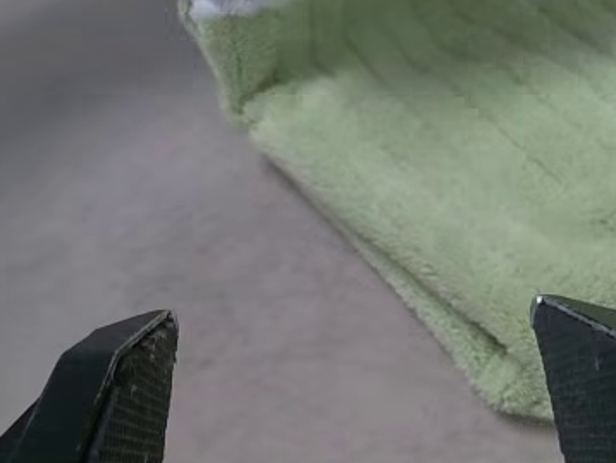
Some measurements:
Estimate the camera's range to the folded towel located at x=561, y=133. Use centimeters. Leave out the unit. It may not be in the frame, in which case answer "None". 18.6
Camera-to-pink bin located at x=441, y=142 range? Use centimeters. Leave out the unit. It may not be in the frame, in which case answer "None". None
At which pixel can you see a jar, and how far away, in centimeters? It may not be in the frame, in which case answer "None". None
